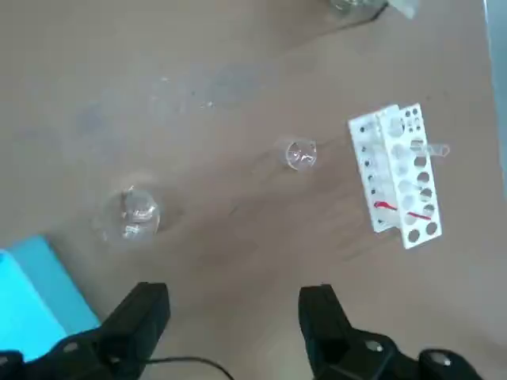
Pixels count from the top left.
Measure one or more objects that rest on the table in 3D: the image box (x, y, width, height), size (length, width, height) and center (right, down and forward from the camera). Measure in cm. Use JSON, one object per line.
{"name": "white test tube rack", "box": [349, 104, 93, 145], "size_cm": [22.8, 10.1, 9.8], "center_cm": [25.2, -3.0, 52.3]}

